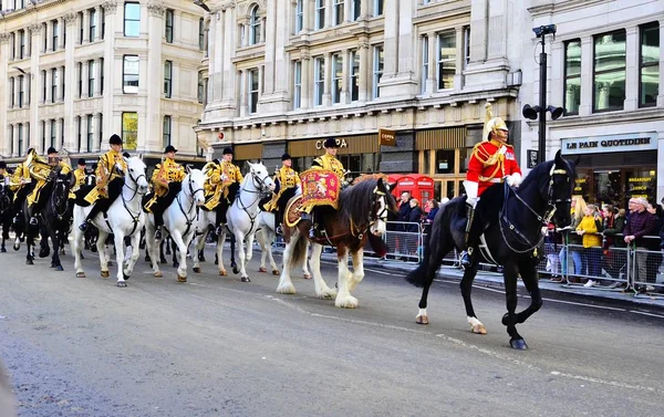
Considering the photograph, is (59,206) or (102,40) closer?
(59,206)

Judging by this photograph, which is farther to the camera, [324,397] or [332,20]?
[332,20]

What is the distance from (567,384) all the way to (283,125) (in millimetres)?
32069

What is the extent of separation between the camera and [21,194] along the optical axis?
20.5 metres

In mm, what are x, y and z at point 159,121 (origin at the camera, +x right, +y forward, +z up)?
(-12569, 54312, 6385)

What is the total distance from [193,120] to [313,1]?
22.3m

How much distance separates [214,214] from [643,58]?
1485 centimetres

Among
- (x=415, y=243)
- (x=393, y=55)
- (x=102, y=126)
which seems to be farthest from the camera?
(x=102, y=126)

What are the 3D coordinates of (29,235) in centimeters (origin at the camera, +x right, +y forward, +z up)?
(-756, 1858, -66)

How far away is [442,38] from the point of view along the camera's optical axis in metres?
31.0

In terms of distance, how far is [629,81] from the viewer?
23.7 metres

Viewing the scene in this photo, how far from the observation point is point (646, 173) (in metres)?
23.3

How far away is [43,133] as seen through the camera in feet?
198

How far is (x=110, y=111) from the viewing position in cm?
5359

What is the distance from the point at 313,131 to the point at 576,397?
3077 centimetres

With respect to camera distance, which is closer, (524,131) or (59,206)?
(59,206)

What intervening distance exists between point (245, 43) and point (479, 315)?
3224 cm

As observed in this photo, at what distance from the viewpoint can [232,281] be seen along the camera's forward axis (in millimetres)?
15227

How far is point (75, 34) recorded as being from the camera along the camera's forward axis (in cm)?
5684

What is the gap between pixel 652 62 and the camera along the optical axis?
23.2 metres

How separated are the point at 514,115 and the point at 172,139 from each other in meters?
33.9

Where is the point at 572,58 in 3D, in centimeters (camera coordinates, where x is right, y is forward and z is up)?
(836, 2583, 523)

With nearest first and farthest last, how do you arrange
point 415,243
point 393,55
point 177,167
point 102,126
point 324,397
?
point 324,397
point 177,167
point 415,243
point 393,55
point 102,126
